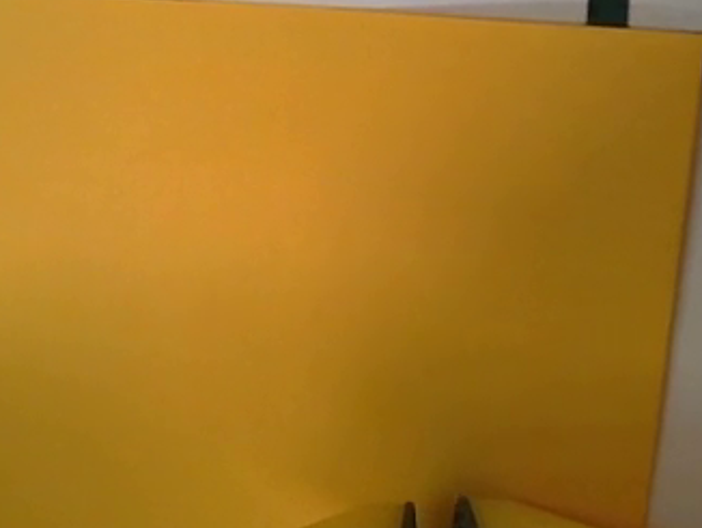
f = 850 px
Depth reading at the surface at (616,151)? (in mm) Reply in plain English.
=> It's roughly 74 mm from the lens.
Depth reading at the flat paper at (317,264)? (in mm) Reply in plain English.
=> Looks like 97 mm.
Can you tell how far the surface at (597,481) is from the camera? (in mm) Reply in plain English.
=> Roughly 82 mm.
